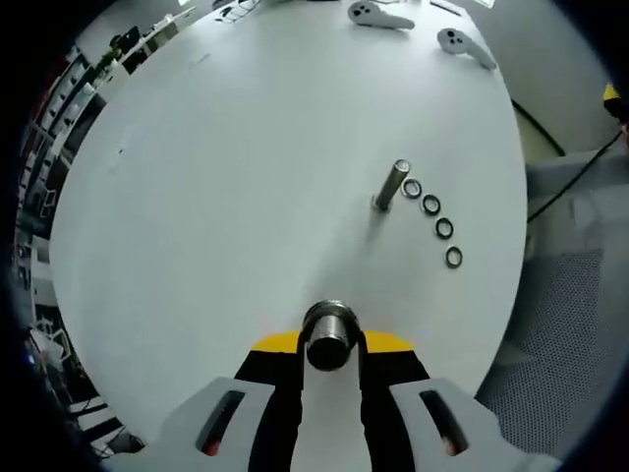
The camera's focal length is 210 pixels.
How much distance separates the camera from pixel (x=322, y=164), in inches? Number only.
7
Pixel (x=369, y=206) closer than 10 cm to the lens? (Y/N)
N.
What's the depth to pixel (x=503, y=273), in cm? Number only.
15
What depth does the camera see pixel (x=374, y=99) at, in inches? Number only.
7
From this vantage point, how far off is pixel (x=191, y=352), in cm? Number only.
14
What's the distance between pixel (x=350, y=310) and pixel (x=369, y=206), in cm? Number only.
8
